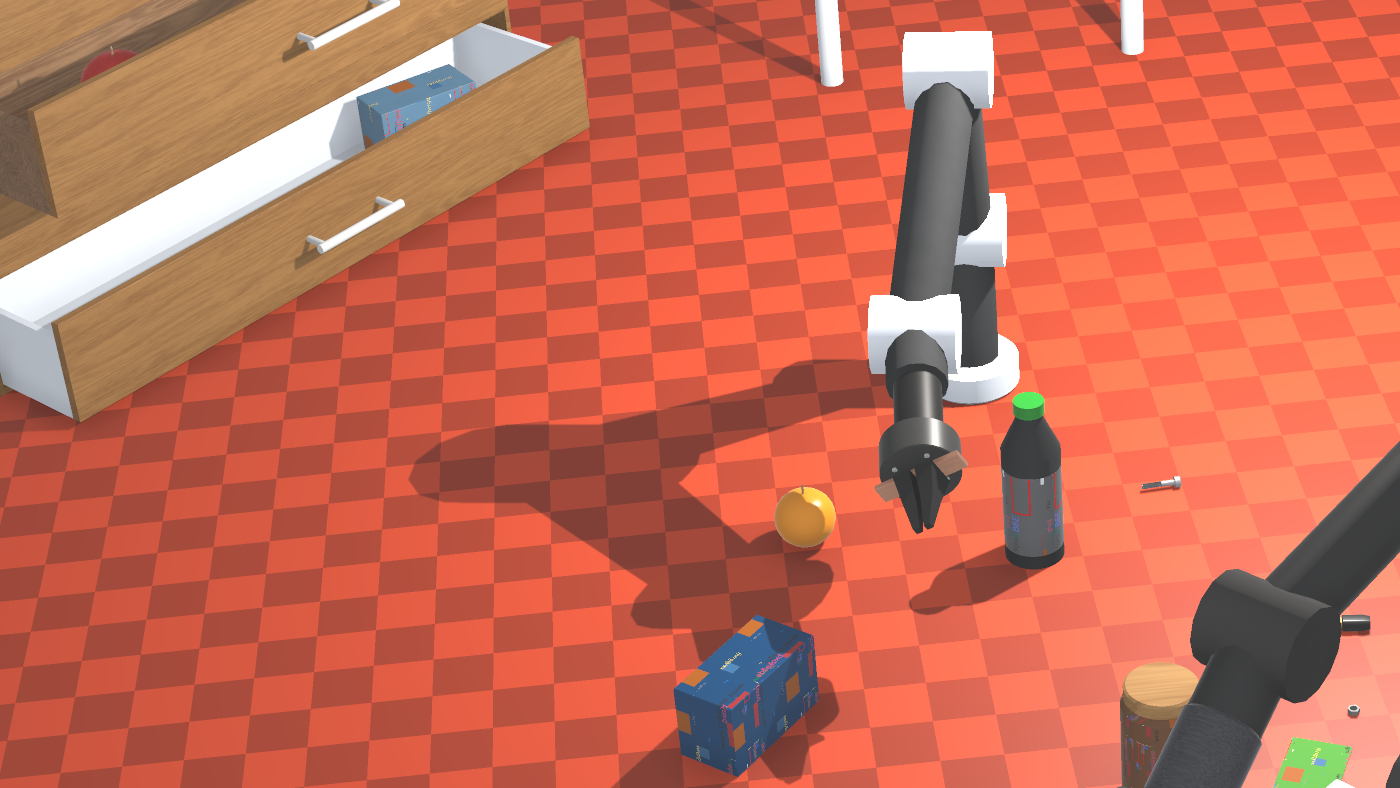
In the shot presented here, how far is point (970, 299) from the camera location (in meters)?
3.260

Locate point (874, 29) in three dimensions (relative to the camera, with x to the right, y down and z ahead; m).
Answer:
(0.226, -0.472, 4.082)

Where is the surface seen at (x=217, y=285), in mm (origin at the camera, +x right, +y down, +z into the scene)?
(-538, -121, 3514)

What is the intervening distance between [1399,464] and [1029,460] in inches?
29.23

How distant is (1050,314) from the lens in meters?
3.446

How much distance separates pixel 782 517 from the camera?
10.145ft

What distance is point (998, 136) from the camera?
3.804 meters

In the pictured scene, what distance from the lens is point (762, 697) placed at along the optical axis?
2.823 meters

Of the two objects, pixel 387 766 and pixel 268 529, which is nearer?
pixel 387 766

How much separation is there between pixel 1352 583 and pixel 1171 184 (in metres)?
1.494

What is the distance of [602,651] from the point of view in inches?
118.22

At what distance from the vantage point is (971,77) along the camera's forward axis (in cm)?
302.9

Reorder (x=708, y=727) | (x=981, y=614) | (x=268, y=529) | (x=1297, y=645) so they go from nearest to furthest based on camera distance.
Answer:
(x=1297, y=645) → (x=708, y=727) → (x=981, y=614) → (x=268, y=529)

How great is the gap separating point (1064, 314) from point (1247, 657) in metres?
1.288

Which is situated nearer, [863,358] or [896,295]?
[896,295]

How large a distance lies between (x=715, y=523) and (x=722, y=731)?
1.308 feet

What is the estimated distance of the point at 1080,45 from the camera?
398.9 cm
